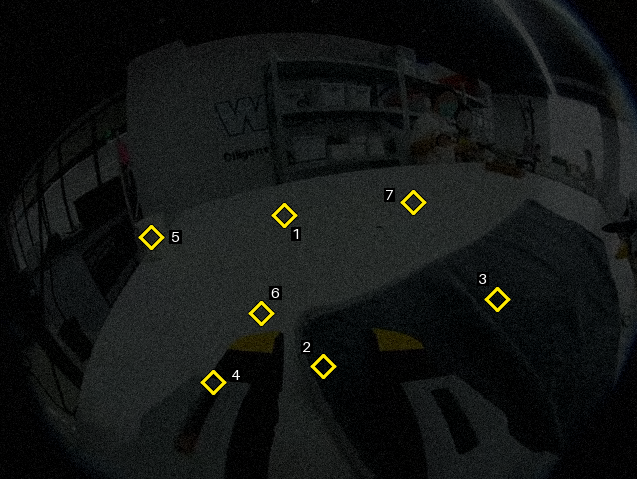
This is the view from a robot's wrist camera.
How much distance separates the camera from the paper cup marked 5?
Roughly 31.2 cm
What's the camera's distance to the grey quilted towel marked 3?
Roughly 15.0 cm
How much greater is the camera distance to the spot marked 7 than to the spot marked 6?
Roughly 26.4 cm
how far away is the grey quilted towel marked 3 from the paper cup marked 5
Roughly 53.8 cm
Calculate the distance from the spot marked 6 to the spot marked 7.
Roughly 41.9 cm
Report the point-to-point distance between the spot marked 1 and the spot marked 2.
Roughly 38.9 cm
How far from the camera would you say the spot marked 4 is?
Roughly 5.9 cm
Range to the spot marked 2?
Roughly 12.7 cm
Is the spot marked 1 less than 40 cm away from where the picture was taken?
No
